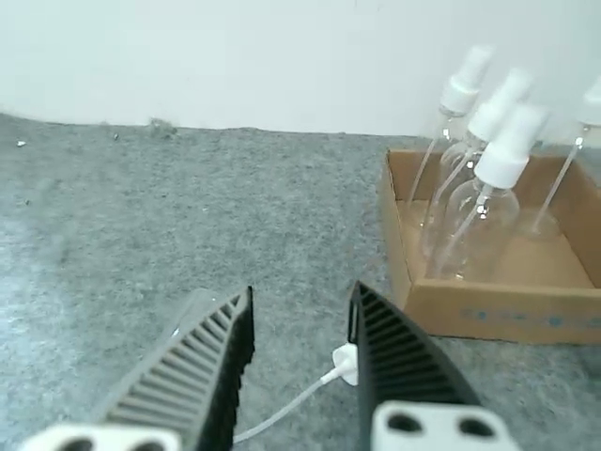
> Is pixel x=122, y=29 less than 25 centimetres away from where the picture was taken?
no
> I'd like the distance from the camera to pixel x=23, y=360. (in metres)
Looks like 0.289 metres.
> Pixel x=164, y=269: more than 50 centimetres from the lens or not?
no
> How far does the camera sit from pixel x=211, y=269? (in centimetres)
Approximately 34.6 centimetres.
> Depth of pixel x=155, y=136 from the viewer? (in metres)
The depth is 0.503 metres.
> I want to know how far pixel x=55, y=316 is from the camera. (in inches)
Roughly 12.4 inches.
